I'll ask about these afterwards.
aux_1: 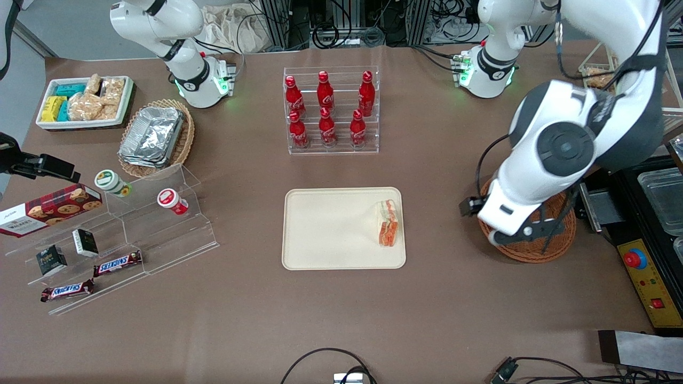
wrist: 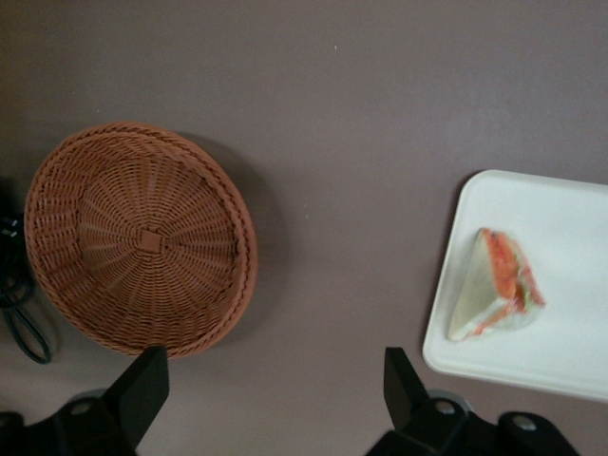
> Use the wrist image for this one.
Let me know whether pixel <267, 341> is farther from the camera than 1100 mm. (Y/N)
N.
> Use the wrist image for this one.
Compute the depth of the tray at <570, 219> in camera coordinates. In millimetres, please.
Approximately 429 mm.
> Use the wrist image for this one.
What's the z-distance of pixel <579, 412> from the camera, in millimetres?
Approximately 487 mm.
